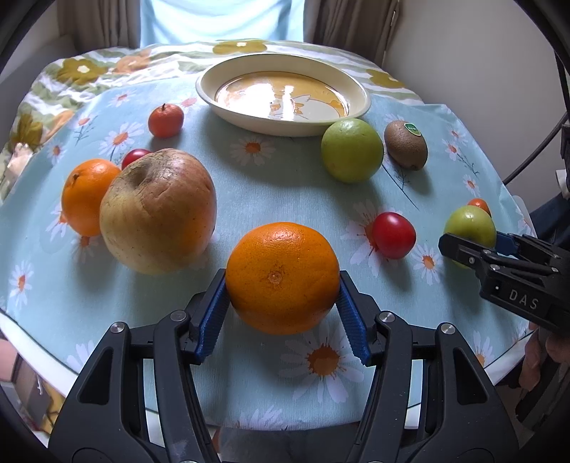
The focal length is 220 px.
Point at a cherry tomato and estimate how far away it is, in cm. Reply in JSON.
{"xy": [392, 230], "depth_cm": 13.6}
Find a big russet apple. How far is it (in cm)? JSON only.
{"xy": [157, 222], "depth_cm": 8.4}
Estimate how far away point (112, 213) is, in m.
0.081
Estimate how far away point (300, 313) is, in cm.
8.7
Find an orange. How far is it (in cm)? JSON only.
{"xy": [281, 272], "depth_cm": 8.9}
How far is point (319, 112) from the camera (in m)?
0.229
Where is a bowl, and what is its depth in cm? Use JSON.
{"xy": [270, 94], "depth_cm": 24.0}
